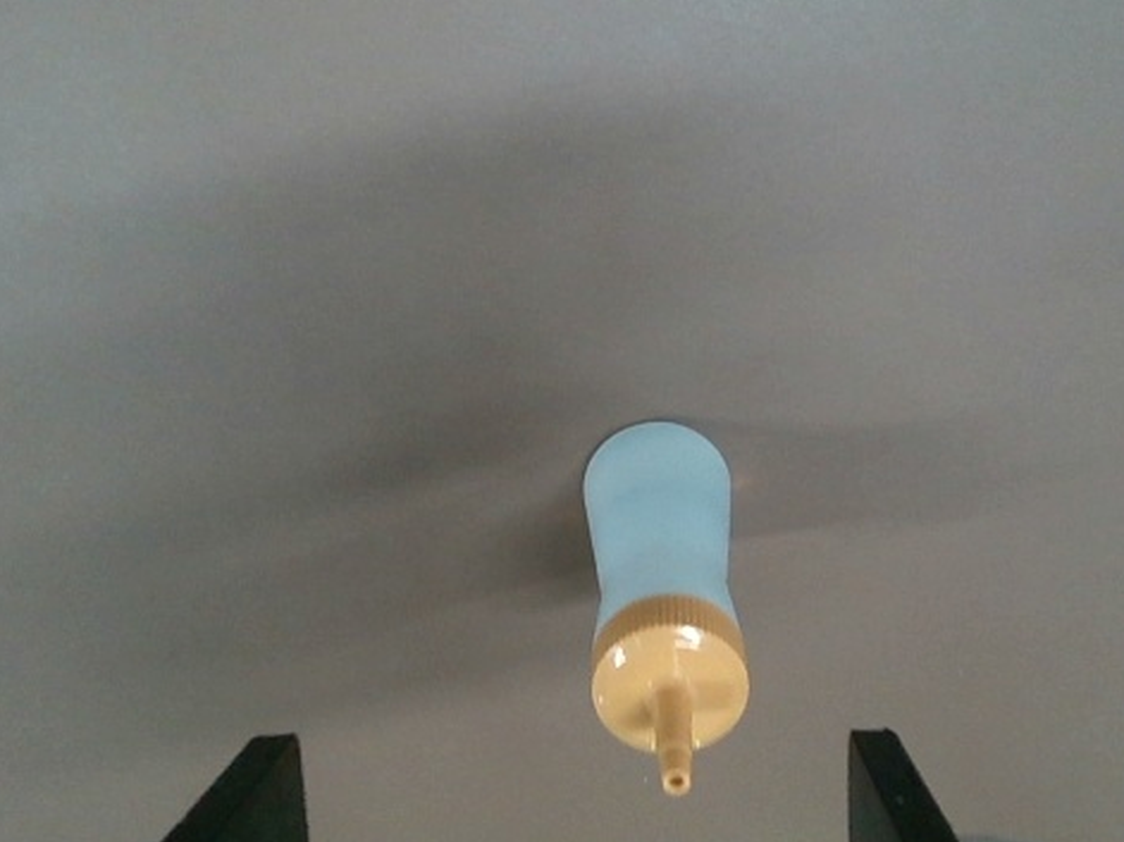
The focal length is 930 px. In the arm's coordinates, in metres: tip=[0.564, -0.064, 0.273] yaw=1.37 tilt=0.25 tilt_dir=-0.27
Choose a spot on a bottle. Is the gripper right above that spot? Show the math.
Bottle: pixel (664, 592)
Where the gripper would land: (621, 320)
Offset right in the image ≈ 0.018 m
Offset up in the image ≈ -0.059 m
Image right, in the arm's axes = (cos(yaw), sin(yaw)) = (cos(1.37), sin(1.37)) = (0.199, 0.980)
Image up, in the arm's axes = (-sin(yaw), cos(yaw)) = (-0.980, 0.199)
Move = offset right × image right + offset up × image up = 0.018 × (0.199, 0.980) + (-0.059) × (-0.980, 0.199) = (0.061, 0.006) m
Target = tip + move = (0.564, -0.064) + (0.061, 0.006) = (0.625, -0.058) m
Distance to move = √(0.061² + 0.006²) = 0.061 m
Lined up (within 0.02 m)? 0.061 ≥ 0.02, so no
